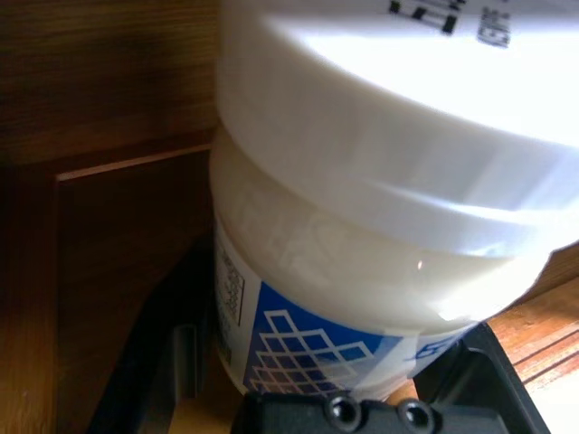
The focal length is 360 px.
Give the 3D distance separating the surface at [450, 278] and the surface at [393, 260]. Measure in cm.
1.0 cm

Where along the depth axis is the surface at [393, 260], counting from the camera?
[A] 5.4 cm [B] 8.3 cm
[A]

How far does the camera sit from the surface at [393, 52]?
[A] 7.1 cm [B] 4.3 cm
[B]

Compare the depth of the surface at [480, 234] and the surface at [261, 360]. Which is farther?
[A] the surface at [261, 360] [B] the surface at [480, 234]
[A]

If I drew a straight line from the surface at [480, 234] to the surface at [261, 360], how long would it be?
[A] 4.7 cm [B] 19.3 cm [C] 9.5 cm [D] 2.3 cm
[A]

